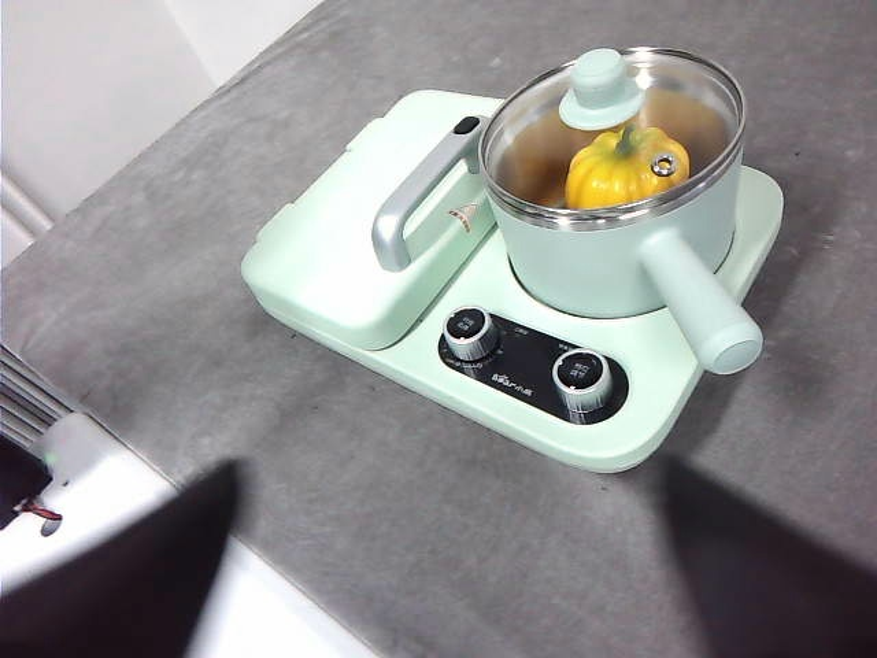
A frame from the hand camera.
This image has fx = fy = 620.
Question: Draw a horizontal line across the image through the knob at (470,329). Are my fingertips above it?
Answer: no

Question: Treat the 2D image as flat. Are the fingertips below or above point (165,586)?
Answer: above

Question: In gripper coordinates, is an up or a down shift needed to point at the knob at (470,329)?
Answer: down

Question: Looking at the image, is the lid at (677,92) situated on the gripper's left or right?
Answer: right

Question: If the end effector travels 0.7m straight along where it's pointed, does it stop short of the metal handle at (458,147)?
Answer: no

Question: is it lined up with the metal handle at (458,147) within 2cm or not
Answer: no

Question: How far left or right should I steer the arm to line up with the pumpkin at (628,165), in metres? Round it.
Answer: 0.12m to the right

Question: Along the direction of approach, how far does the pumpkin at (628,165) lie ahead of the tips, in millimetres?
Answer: 306mm

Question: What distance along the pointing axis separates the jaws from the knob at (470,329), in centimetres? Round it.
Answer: 27cm

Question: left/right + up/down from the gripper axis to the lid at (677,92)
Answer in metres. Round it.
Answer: 0.14m to the right; 0.07m up

